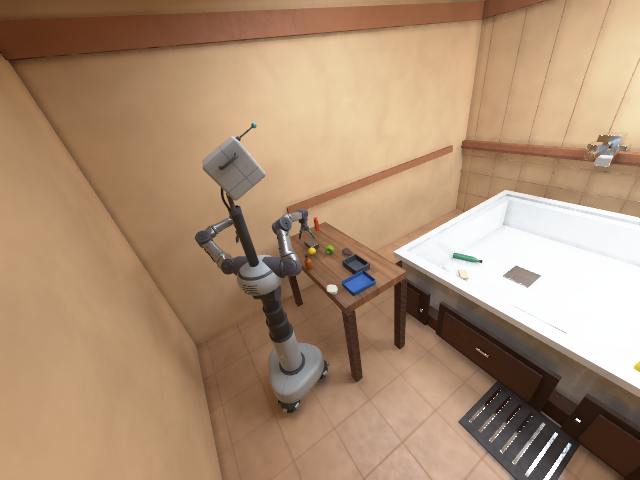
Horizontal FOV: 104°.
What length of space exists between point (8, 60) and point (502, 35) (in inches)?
151.82

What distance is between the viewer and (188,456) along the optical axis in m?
1.203

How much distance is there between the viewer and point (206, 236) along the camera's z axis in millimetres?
1433

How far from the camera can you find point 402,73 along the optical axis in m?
2.400

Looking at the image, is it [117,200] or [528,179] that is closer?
[117,200]

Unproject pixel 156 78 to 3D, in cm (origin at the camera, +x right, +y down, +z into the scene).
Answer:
(-98.8, -97.5, 150.9)

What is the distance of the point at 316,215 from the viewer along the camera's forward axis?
2.510 metres

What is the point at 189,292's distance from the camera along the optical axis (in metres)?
2.127

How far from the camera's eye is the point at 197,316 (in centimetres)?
225.2

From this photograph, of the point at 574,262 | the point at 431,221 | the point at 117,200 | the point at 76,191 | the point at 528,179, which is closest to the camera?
the point at 76,191

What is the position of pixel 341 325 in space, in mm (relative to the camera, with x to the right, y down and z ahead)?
(198, 788, 2303)

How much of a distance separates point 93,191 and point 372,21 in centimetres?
239.2

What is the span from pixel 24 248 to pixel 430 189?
3548mm

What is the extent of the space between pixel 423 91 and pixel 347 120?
1.010 m

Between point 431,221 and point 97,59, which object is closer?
point 97,59

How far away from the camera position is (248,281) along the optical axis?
1.245 meters

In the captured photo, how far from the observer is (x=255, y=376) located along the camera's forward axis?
2.011 metres

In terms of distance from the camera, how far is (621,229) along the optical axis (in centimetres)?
212.7

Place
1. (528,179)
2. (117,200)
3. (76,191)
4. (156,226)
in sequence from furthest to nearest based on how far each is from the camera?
(528,179) → (156,226) → (117,200) → (76,191)

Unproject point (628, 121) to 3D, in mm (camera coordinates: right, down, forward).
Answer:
(2600, -999, 2106)

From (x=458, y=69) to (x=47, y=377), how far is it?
3.798 m

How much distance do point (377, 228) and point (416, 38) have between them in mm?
1897

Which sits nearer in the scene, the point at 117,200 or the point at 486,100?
the point at 117,200
